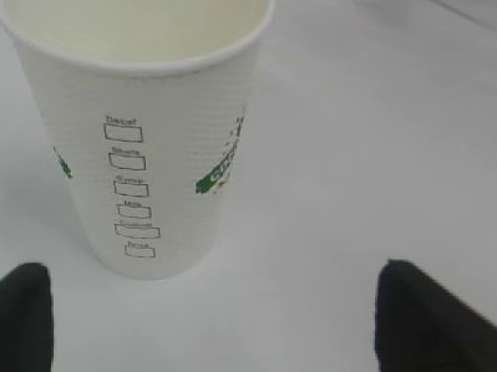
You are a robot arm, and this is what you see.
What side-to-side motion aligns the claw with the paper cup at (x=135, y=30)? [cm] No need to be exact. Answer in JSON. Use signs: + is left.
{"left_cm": 3}
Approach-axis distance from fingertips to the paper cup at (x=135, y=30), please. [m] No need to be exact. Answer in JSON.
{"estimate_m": 0.15}
